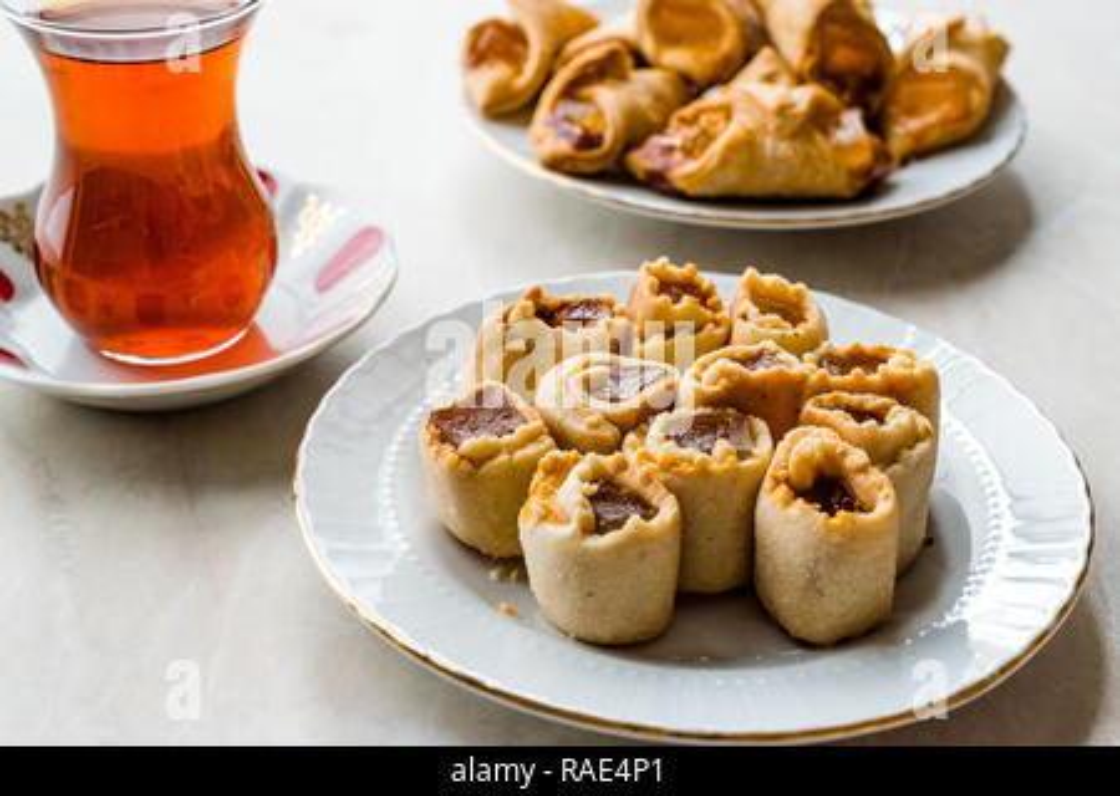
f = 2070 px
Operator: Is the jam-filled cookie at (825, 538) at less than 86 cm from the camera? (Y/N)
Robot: Y
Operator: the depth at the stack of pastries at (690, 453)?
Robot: It's roughly 47.0 cm from the lens.
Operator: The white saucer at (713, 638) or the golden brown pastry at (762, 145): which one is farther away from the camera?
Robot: The golden brown pastry is the more distant one.
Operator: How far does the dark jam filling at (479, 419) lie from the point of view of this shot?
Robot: 49.5 cm, roughly.
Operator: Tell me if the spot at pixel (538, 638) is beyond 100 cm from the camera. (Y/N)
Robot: N
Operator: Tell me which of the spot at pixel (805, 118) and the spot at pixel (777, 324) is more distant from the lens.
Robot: The spot at pixel (805, 118) is deeper.
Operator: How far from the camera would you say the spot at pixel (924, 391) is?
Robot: It's 49.2 cm away.
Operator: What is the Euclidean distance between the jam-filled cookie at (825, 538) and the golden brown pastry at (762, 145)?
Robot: That's roughly 21.7 cm.
